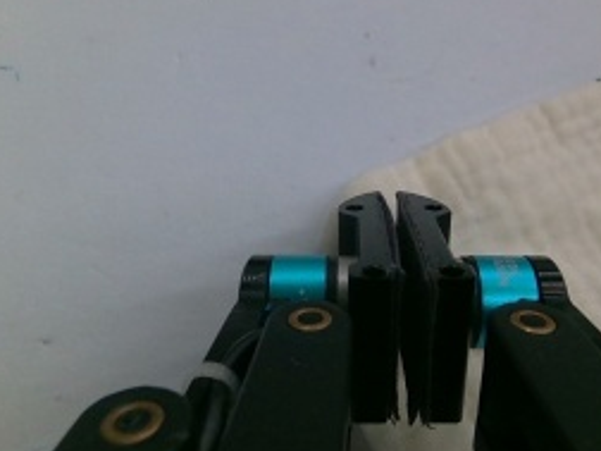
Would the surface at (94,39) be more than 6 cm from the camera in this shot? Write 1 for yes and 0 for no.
1
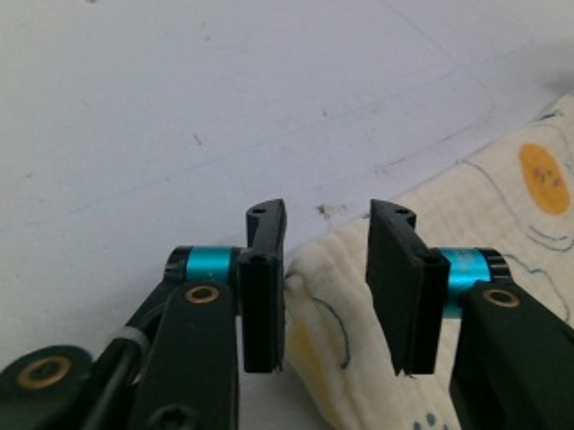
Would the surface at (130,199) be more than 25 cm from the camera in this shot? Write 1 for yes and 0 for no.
0
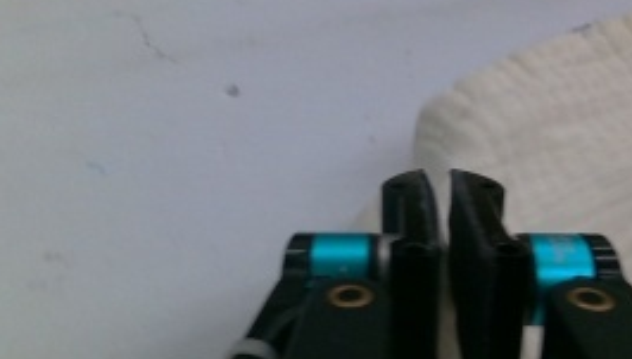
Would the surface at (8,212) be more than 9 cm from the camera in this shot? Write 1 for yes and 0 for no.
1
